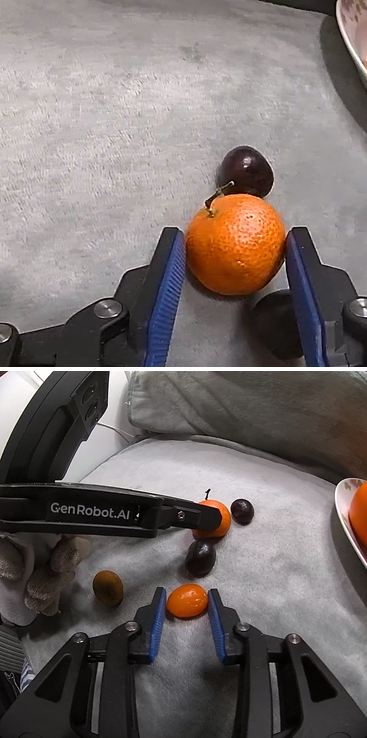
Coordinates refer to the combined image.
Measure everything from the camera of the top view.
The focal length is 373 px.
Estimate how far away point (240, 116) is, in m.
0.185
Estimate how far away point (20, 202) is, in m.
0.119
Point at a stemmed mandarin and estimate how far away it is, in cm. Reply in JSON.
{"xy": [236, 246], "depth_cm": 11.5}
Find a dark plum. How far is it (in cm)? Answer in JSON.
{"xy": [245, 171], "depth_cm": 14.9}
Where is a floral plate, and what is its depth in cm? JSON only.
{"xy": [355, 22], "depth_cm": 26.2}
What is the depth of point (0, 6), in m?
0.159
